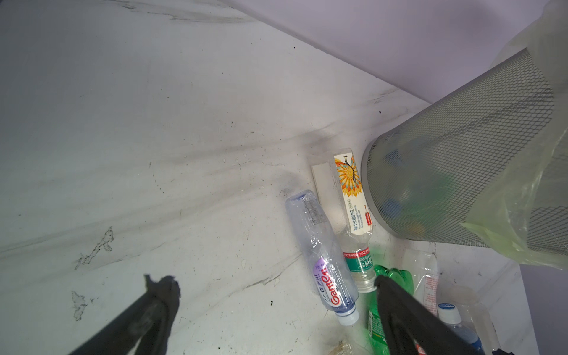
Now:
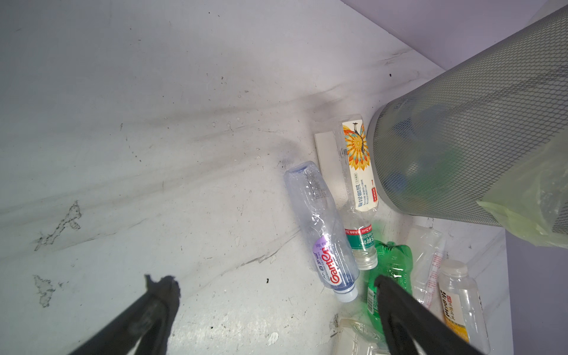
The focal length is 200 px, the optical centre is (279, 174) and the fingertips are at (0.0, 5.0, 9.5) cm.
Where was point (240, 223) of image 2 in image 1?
[246, 247]
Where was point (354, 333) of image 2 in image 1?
out of view
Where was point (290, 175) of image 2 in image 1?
[291, 202]
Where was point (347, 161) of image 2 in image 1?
[341, 189]
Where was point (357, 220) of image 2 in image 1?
[356, 244]
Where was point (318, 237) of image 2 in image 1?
[317, 259]
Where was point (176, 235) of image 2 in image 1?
[190, 257]
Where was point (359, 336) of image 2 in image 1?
out of view
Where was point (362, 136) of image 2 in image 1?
[353, 166]
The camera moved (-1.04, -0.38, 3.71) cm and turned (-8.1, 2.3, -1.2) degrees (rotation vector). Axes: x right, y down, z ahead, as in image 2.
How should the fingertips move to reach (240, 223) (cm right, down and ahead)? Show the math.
In image 1: (246, 247)
Lens distortion: small
Without the rotation = (246, 247) rotated by (8.1, -2.3, 1.2) degrees = (238, 216)
Disparity in y = 216 − 223 = -7 px, too small to triangulate
Depth by eye ≈ 25.8 cm
Right of the camera ≈ -5.1 cm
Down from the camera ≈ 6.0 cm
Offset = (right, down, depth) − fingertips = (-5.1, 6.0, 25.8) − (0.0, 5.0, 9.5) = (-5.1, 1.0, 16.3) cm
Between the fingers? no
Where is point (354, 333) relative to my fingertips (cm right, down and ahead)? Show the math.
In image 1: out of view, so can't triangulate
Depth by eye ≈ 28.1 cm
Right of the camera ≈ 10.6 cm
Down from the camera ≈ 21.0 cm
Offset = (right, down, depth) − fingertips = (10.6, 21.0, 28.1) − (0.0, 5.0, 9.5) = (10.6, 16.0, 18.6) cm
Between the fingers? no
